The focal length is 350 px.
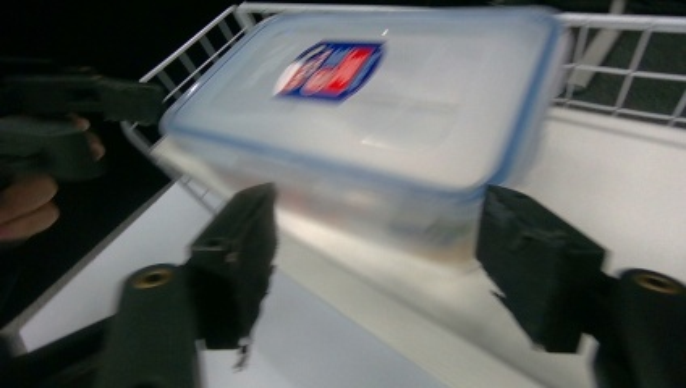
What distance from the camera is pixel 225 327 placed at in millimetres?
76

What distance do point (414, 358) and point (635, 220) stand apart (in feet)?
0.82

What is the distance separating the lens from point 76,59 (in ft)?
1.63

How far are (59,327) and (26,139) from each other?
1.522 ft

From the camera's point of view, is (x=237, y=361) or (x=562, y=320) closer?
(x=562, y=320)

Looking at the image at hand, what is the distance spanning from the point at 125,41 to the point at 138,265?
1.114 feet

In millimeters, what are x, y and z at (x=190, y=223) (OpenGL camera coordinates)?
(-231, -46, -532)

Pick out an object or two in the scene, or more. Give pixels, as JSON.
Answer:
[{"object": "box", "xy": [389, 105]}]

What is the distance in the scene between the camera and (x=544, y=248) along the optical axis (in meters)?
0.07

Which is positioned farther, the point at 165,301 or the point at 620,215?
the point at 620,215

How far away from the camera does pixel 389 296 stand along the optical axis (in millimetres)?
363

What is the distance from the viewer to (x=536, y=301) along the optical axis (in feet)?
0.25

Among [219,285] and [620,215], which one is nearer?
[219,285]

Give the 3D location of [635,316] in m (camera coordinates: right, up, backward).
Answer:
(0.050, -0.021, -0.059)

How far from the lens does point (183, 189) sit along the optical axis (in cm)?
58.6

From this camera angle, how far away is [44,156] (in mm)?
157

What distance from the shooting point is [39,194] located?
218 mm

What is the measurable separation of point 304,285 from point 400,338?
12.3cm
